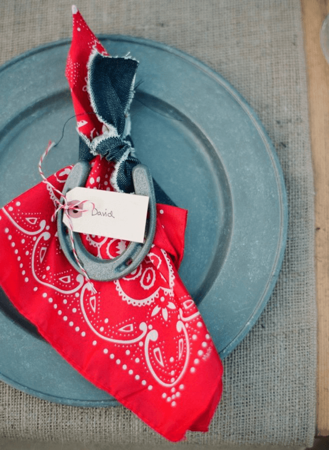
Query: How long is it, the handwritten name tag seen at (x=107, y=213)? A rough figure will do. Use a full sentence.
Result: The real-world length of the handwritten name tag seen at (x=107, y=213) comes to approximately 0.07 m.
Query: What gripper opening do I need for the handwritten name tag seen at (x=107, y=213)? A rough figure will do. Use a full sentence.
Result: Edge to edge, the handwritten name tag seen at (x=107, y=213) spans 0.04 m.
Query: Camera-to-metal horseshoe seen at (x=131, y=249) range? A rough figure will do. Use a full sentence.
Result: Relative to the camera, the metal horseshoe seen at (x=131, y=249) sits at a depth of 0.46 m.
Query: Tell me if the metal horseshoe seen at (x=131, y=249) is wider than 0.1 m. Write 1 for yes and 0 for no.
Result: 0
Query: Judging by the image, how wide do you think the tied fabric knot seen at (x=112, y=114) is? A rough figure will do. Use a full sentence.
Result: The width across the tied fabric knot seen at (x=112, y=114) works out to 0.05 m.
